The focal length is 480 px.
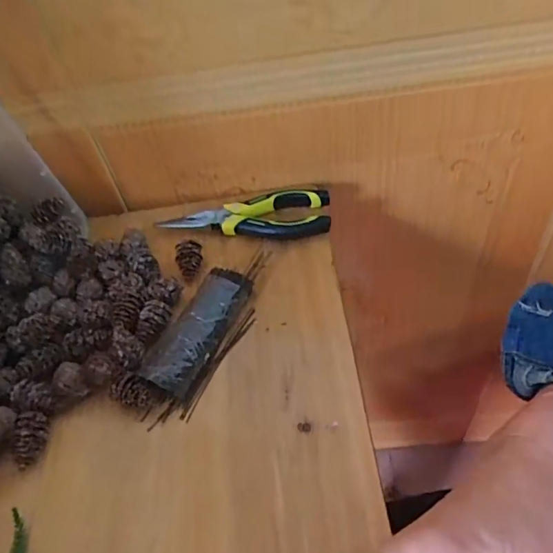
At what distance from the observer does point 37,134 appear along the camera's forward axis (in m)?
0.427

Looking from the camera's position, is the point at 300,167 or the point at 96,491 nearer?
the point at 96,491

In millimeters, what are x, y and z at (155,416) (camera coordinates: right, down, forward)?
(-84, 97, 331)

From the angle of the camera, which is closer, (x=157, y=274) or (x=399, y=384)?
(x=157, y=274)

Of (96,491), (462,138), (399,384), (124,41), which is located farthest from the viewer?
(399,384)

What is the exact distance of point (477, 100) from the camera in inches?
16.17

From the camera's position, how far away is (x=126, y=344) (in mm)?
341

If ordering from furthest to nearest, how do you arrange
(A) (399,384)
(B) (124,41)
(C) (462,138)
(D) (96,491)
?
(A) (399,384) > (C) (462,138) > (B) (124,41) > (D) (96,491)

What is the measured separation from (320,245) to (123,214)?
8.60 inches

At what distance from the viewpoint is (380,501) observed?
27.3 cm

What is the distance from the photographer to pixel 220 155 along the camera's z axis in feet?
1.470

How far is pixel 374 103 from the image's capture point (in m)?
0.411

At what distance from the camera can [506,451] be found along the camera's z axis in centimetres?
22.5

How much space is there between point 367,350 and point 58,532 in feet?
1.718

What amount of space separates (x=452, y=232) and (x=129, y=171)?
35.0cm

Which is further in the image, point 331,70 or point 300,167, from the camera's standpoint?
point 300,167

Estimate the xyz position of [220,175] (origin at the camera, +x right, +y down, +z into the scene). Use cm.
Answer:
(-5.4, -9.7, 46.1)

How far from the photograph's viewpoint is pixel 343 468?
0.950 feet

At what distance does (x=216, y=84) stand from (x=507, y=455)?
1.110 feet

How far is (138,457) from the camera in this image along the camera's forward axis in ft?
1.019

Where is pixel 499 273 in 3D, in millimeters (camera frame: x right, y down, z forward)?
(277, -4, 593)

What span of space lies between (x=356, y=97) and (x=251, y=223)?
0.460 feet

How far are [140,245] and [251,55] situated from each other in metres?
0.182
